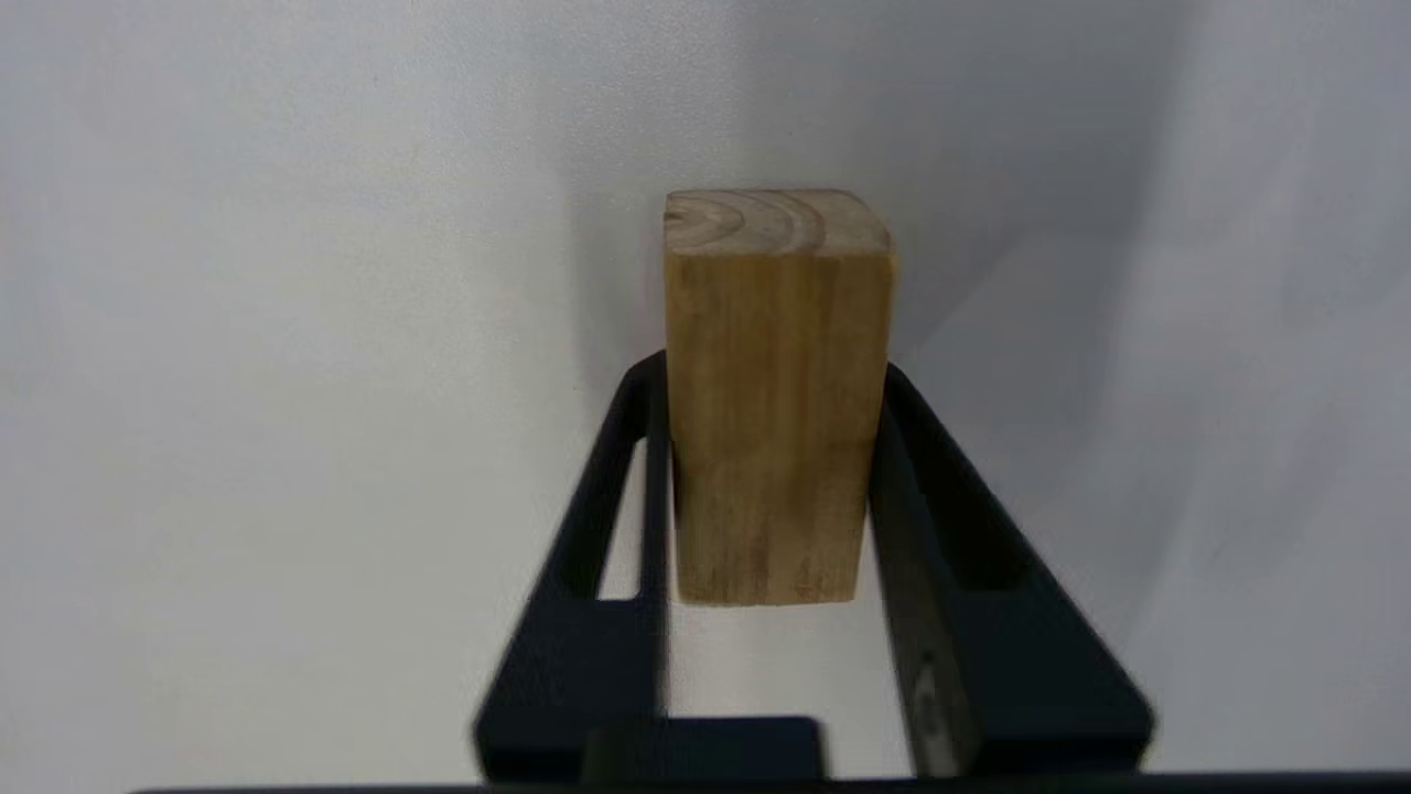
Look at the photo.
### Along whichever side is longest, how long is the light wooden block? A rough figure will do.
6 cm.

